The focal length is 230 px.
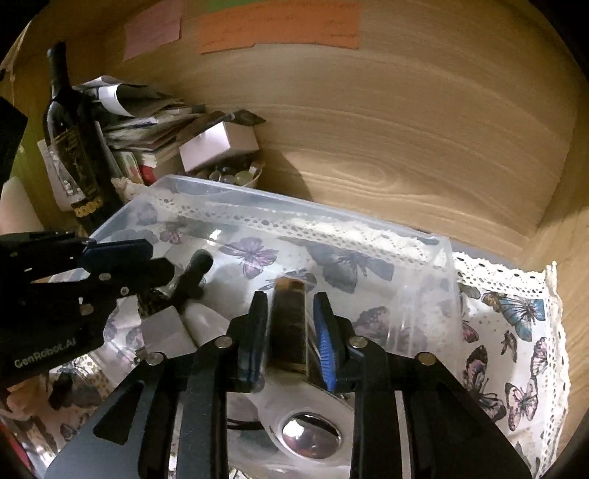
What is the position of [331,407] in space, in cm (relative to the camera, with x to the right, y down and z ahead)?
(2.1, 8.1, 9.0)

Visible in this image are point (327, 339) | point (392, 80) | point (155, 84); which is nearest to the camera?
point (327, 339)

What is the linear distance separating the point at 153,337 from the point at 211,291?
0.07m

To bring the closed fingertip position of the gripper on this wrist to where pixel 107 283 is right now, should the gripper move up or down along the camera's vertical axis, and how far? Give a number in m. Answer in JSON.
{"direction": "up", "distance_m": 0.018}

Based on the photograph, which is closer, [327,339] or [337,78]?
[327,339]

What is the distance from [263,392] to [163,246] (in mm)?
187

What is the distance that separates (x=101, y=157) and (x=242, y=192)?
211 millimetres

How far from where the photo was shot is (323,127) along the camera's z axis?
0.24 m

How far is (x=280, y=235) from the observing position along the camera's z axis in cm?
23.7

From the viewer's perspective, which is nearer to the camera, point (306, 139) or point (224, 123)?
point (224, 123)

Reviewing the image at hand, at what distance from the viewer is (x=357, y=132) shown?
22.8 centimetres

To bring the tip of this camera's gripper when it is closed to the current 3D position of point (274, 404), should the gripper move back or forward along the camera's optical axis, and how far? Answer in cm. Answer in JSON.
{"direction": "back", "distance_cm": 3.1}

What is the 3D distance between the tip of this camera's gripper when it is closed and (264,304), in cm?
2.8

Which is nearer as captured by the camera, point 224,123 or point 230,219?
point 224,123

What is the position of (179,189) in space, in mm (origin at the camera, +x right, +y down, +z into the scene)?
(-109, -54, 204)

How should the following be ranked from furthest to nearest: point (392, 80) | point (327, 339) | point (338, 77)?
point (338, 77) > point (392, 80) > point (327, 339)

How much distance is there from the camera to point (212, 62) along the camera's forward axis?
21.3 centimetres

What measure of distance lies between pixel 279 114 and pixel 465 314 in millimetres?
300

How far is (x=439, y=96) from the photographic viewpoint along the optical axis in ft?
0.53

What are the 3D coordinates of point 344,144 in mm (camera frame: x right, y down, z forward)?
(65, -116, 244)

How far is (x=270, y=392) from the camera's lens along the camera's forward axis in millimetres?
106

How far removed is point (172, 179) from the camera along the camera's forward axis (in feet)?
0.63

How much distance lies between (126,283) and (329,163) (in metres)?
0.25

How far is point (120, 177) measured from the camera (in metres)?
0.23

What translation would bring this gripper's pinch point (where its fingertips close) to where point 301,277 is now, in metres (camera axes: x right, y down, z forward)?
(0.010, -0.007, 0.071)

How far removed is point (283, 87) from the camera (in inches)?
8.60

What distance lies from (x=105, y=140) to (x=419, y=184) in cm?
38.8
